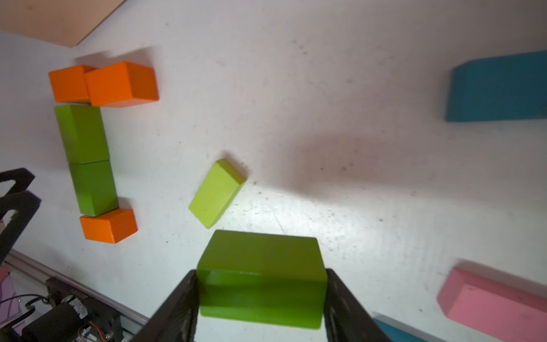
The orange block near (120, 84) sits 17 cm from the camera.
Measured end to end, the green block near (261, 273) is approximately 6 cm.
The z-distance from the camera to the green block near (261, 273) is 9 cm.
